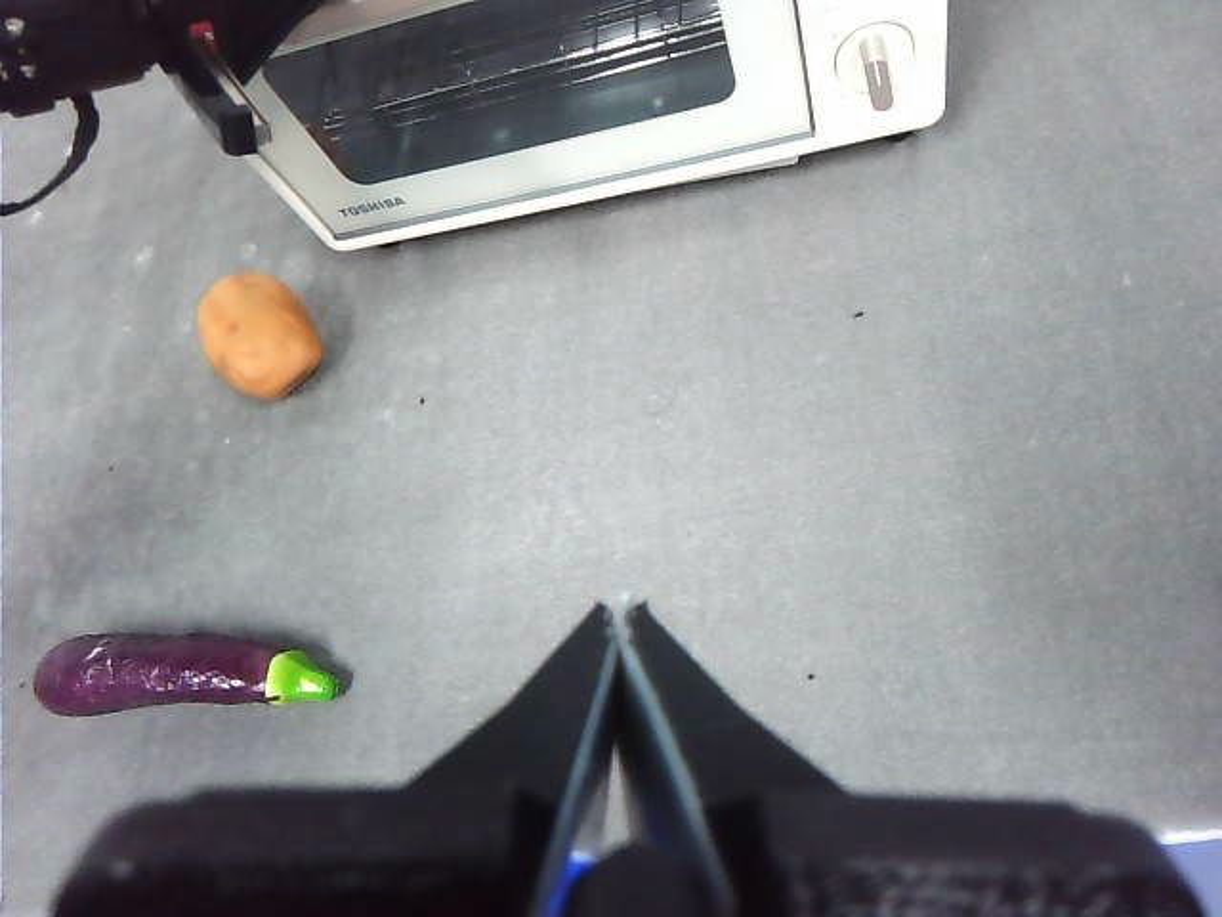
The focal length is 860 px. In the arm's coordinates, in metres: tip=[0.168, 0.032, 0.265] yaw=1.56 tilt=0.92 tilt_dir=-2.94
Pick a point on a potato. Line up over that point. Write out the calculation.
Potato: at (260, 339)
Where the gripper would land: (791, 824)
Offset right in the picture ≈ -0.266 m
Offset up in the picture ≈ 0.250 m
Picture right, in the arm's axes = (cos(yaw), sin(yaw)) = (cos(1.56), sin(1.56)) = (0.011, 1.000)
Picture up, in the arm's axes = (-sin(yaw), cos(yaw)) = (-1.000, 0.011)
Move = offset right × picture right + offset up × picture up = -0.266 × (0.011, 1.000) + 0.250 × (-1.000, 0.011) = (-0.253, -0.263) m
Goal = tip + move = (0.168, 0.032) + (-0.253, -0.263) = (-0.085, -0.231) m
Length of the move = √((-0.253)² + (-0.263)²) = 0.365 m
Lined up before moving (within 0.02 m)? 0.365 ≥ 0.02, so no
